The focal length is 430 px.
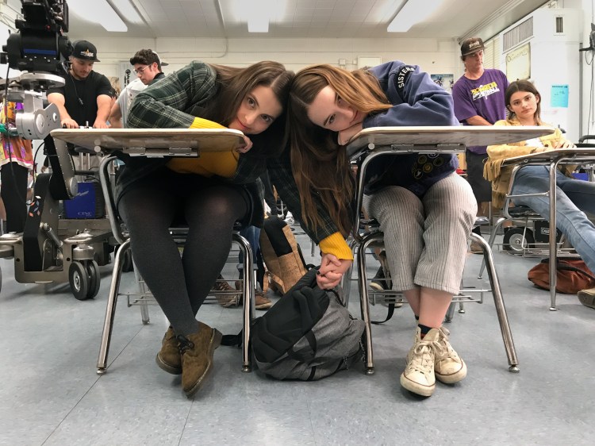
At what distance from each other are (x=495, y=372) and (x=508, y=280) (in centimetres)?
134

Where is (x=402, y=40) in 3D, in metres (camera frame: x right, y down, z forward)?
(1.91, -3.33, 7.78)

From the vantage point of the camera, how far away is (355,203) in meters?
1.23

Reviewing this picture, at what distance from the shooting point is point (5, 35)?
18.8 ft

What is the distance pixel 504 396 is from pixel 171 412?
78 cm

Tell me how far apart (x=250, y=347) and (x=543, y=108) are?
5538 millimetres

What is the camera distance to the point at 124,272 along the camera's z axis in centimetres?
262

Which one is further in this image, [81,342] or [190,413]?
[81,342]

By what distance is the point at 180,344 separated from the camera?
3.43 feet

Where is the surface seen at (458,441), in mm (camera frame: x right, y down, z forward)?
(317, 429, 840)

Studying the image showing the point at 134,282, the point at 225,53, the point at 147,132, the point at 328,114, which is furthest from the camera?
the point at 225,53

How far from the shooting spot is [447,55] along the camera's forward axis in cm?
784

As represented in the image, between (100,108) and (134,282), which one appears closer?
(134,282)

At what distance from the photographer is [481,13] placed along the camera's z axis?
6547 mm

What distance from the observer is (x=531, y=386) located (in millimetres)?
1075

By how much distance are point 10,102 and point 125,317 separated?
1.38 m

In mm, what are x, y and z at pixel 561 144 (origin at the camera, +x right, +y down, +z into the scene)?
(1282, -380, 2078)

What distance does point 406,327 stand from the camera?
5.21 feet

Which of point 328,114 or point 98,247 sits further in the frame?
point 98,247

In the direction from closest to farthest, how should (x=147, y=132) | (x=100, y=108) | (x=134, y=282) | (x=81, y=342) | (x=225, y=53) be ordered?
(x=147, y=132), (x=81, y=342), (x=134, y=282), (x=100, y=108), (x=225, y=53)

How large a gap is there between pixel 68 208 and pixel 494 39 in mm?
6822

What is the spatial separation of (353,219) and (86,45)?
8.04 feet

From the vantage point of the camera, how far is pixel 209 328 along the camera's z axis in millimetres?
1111
